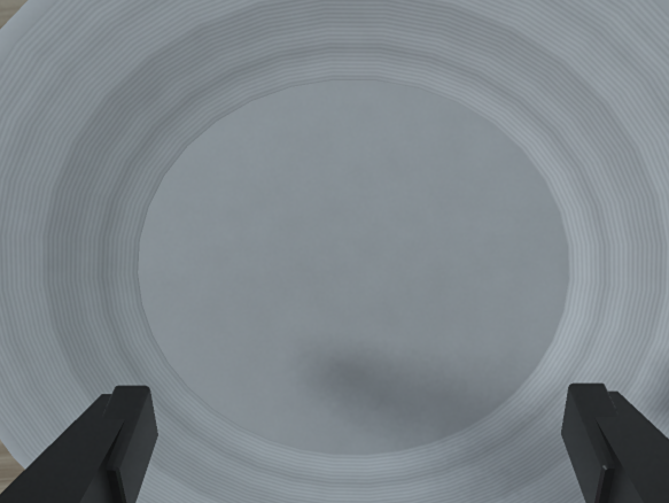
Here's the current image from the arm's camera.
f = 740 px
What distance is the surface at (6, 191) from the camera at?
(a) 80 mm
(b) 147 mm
(b)

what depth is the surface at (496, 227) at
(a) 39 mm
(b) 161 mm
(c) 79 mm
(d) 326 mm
(b)

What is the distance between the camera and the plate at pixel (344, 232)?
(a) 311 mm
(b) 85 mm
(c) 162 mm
(c)

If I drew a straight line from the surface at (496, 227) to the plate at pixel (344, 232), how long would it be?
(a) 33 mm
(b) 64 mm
(a)

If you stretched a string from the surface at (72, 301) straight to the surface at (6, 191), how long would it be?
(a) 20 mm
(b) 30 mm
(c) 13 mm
(b)

